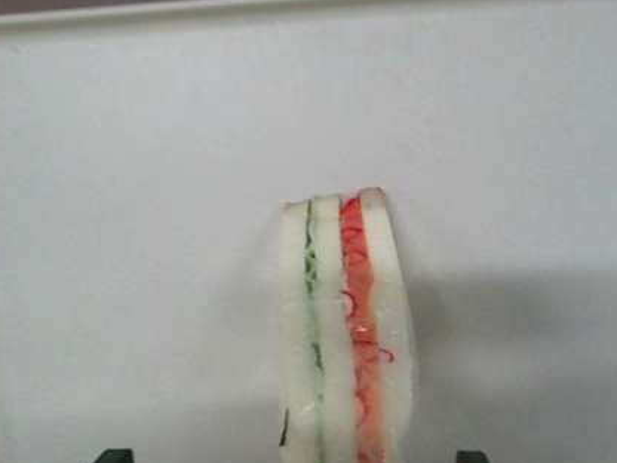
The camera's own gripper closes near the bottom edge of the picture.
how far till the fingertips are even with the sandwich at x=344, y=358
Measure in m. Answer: 0.049 m.
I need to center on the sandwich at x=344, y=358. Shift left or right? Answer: Right.
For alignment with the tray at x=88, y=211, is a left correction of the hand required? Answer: Yes.
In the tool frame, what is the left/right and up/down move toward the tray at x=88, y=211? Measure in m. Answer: Left 0.107 m / up 0.065 m.
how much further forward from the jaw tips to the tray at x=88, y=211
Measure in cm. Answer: 12.1 cm.
